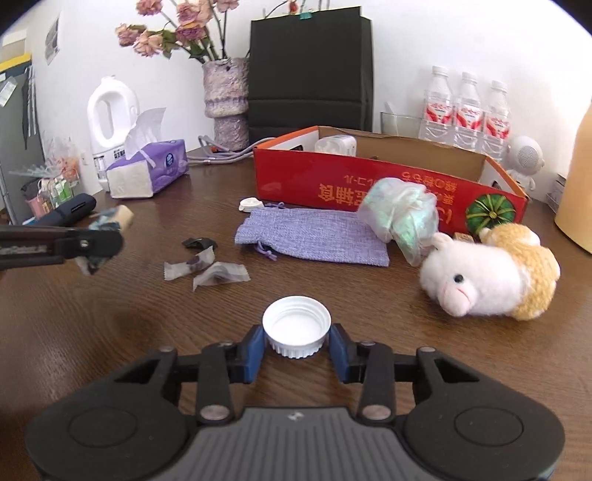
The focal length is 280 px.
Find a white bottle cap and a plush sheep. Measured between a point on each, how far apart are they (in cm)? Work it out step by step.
White bottle cap: pixel (296, 323), depth ≈ 15.3 cm
Plush sheep: pixel (506, 274), depth ≈ 15.1 cm
Gap across the image ≈ 14.8 cm
Depth gap = 15.3 − 15.1 = 0.2 cm
Total distance = √(gap across the image² + depth gap²) = √(14.8² + 0.2²) = 14.8 cm
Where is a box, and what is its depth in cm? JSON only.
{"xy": [477, 194], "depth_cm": 23.5}
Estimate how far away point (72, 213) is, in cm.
33.7
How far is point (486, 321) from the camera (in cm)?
17.6
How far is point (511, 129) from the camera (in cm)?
38.2
